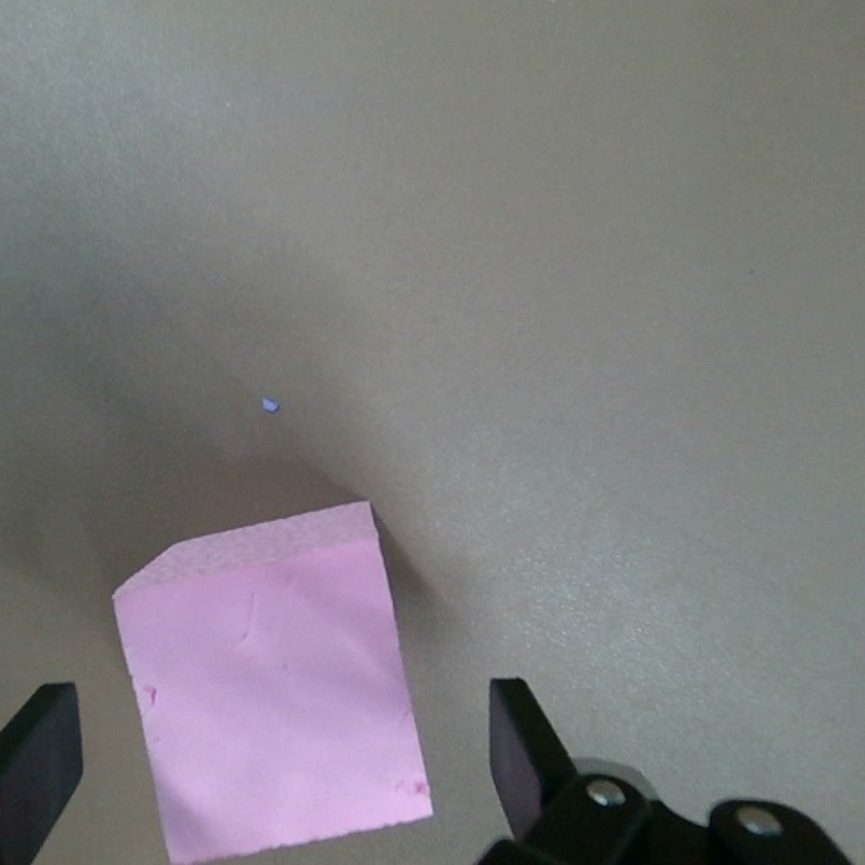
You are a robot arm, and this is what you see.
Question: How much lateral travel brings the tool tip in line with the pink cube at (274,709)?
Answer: 2 mm left.

